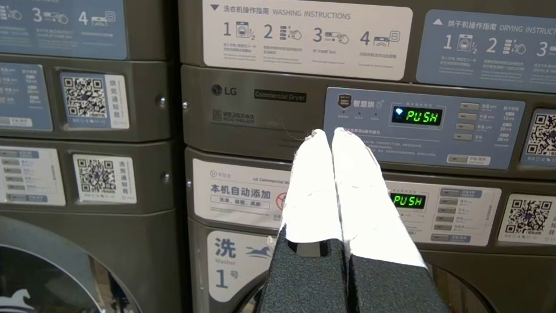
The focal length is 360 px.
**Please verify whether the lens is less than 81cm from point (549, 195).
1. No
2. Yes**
2

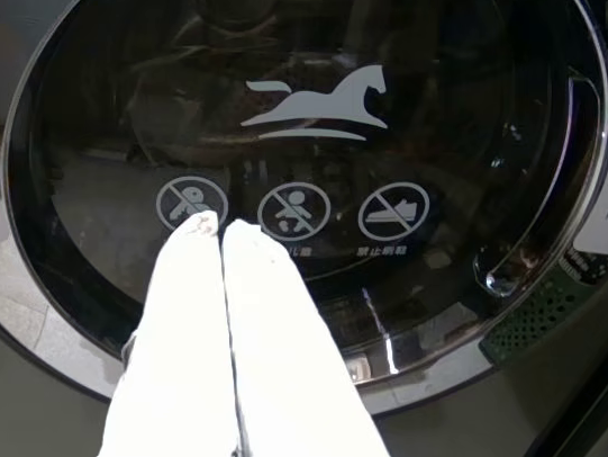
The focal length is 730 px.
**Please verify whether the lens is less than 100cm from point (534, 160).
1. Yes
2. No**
1

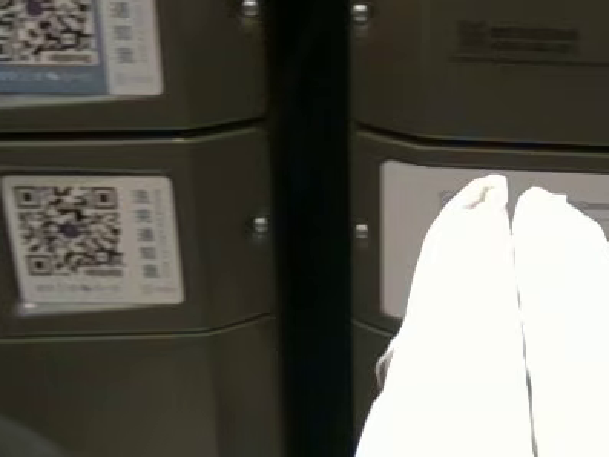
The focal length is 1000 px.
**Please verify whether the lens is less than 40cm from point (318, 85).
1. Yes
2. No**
2

